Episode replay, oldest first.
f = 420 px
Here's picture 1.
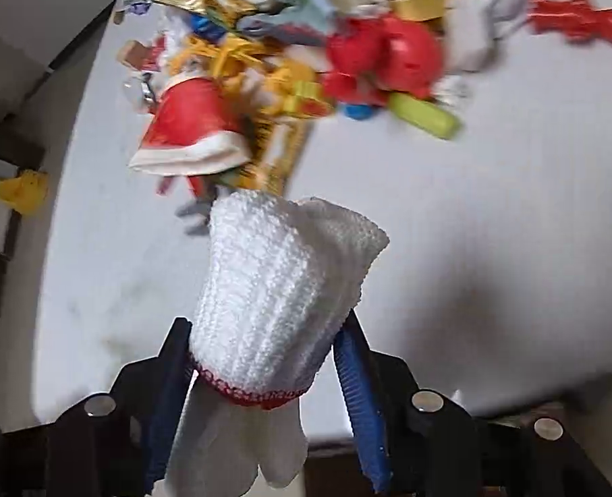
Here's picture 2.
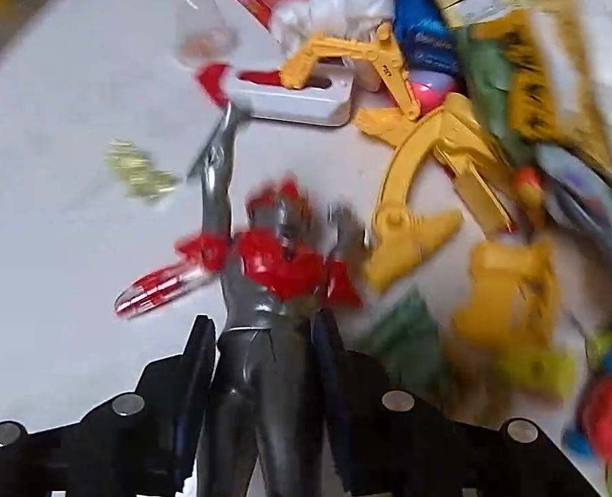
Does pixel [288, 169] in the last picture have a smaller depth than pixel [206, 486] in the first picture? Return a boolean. false
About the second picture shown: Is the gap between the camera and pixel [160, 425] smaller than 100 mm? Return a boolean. true
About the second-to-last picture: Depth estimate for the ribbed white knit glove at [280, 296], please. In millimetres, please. around 104 mm
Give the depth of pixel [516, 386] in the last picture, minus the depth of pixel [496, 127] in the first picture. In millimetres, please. -95 mm
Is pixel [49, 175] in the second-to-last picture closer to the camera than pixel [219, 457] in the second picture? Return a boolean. false
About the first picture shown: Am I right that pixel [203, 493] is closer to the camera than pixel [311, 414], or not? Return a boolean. true
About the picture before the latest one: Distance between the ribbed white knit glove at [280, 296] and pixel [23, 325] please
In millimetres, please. around 2482 mm
